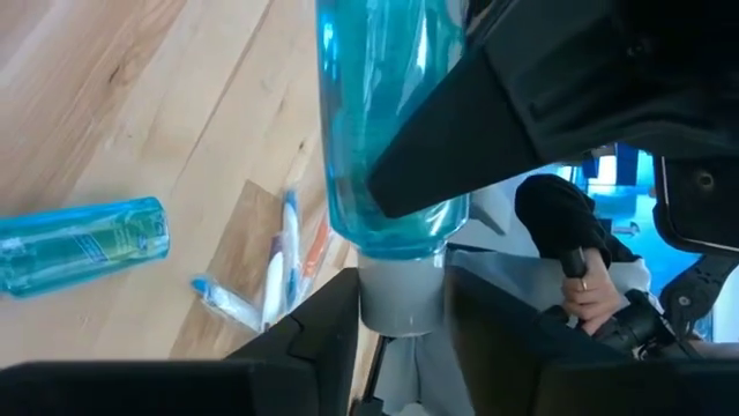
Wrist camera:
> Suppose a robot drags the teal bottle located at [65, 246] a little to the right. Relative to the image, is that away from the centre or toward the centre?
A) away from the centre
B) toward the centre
B
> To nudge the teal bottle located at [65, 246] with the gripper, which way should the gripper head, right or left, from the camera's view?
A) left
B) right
A
